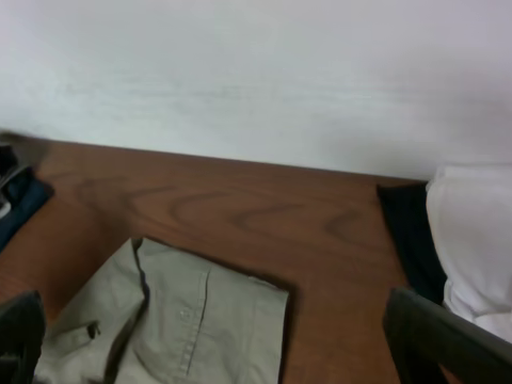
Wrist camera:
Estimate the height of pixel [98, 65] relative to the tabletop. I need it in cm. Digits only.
19.1

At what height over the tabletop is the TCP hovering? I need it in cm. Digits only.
35.2

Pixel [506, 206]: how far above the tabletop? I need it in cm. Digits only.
3.6

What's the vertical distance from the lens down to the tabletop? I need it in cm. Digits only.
44.6

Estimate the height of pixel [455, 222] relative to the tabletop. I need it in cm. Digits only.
2.8

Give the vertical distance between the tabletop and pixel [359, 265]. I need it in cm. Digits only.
0.0

